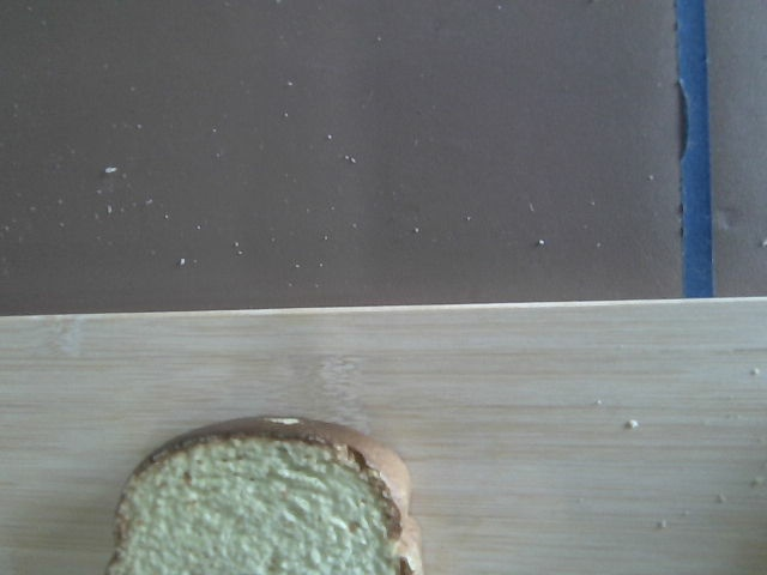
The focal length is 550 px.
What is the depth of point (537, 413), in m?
0.192
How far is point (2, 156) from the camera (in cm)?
24.3
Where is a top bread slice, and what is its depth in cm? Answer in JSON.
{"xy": [252, 496], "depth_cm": 18.4}
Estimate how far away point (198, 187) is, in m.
0.230
